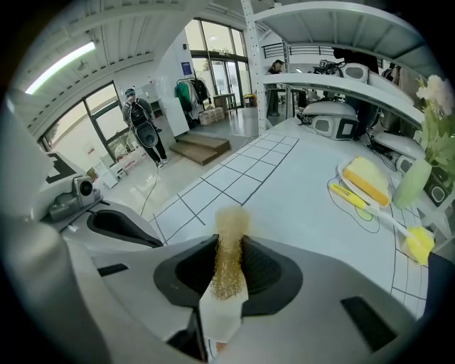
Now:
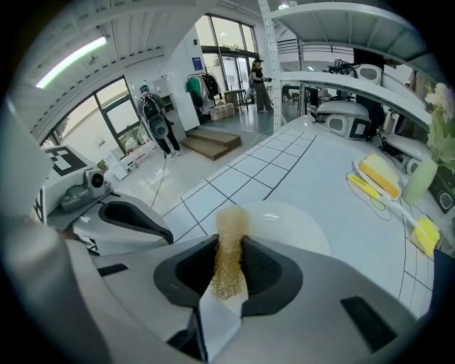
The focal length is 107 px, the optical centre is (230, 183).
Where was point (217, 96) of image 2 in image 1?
[207, 100]
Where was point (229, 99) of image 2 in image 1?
[219, 103]
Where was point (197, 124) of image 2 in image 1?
[187, 129]
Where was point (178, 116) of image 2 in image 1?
[167, 122]
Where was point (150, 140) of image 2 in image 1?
[139, 146]
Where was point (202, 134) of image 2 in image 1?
[192, 140]
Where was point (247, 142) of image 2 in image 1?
[235, 146]
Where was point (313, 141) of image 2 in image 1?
[295, 144]
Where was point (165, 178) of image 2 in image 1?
[155, 185]
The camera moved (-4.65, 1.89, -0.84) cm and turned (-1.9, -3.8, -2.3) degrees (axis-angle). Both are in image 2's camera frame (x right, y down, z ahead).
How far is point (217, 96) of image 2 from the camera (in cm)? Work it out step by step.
Match in image 1: (207, 100)
Lens distortion: too large to triangulate
Estimated depth ≈ 290.5 cm
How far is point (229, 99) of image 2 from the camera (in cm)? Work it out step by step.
Match in image 1: (219, 103)
Lens distortion: too large to triangulate
Estimated depth ≈ 298.7 cm
